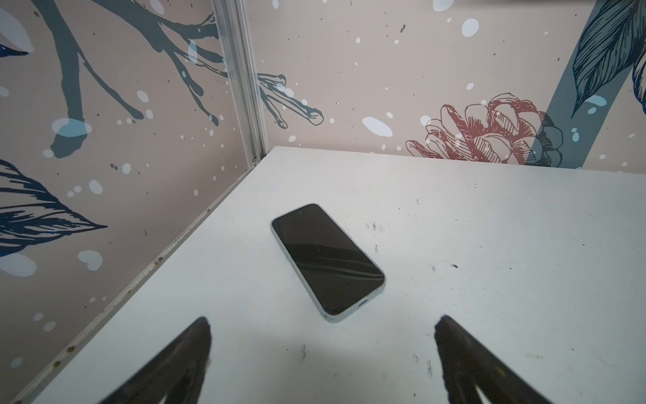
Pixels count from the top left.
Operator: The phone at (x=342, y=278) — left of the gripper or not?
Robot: nope
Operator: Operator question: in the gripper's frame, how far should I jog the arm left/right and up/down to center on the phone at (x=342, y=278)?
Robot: 0.022 meters to the right / 0.082 meters down
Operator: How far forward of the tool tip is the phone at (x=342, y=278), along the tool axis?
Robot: 0.107 meters
